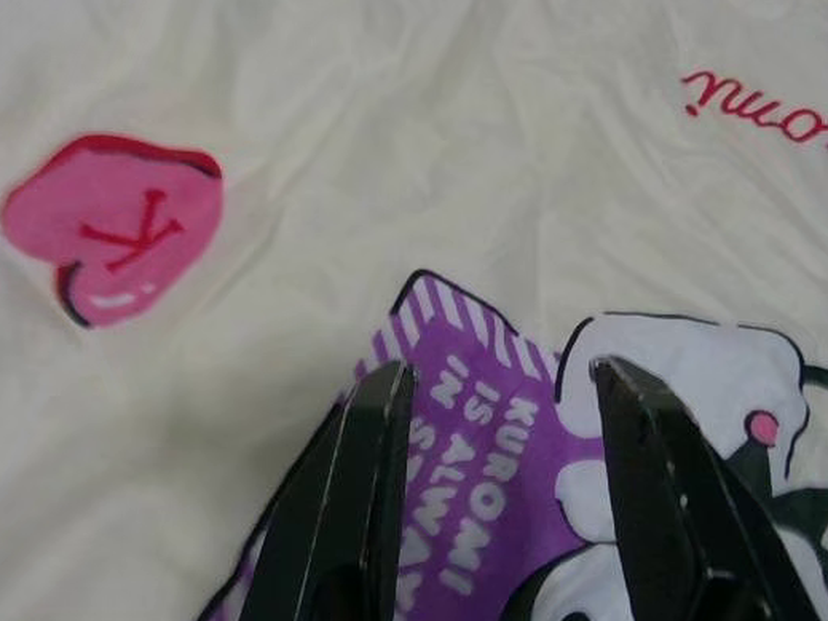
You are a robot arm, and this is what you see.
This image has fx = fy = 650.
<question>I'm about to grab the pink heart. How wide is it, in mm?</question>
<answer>Somewhere near 52 mm.</answer>
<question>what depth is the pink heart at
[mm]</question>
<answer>About 170 mm.</answer>
